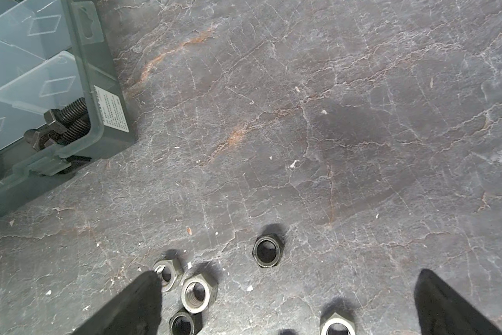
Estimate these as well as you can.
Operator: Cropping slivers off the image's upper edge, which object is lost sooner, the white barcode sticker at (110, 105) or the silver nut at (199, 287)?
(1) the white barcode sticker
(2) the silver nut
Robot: 1
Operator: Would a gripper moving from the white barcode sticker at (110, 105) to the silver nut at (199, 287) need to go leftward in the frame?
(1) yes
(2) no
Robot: 2
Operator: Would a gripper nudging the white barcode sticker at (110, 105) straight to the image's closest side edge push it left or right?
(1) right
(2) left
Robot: 2
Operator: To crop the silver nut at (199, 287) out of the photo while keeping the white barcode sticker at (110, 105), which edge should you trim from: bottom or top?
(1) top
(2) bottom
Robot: 2
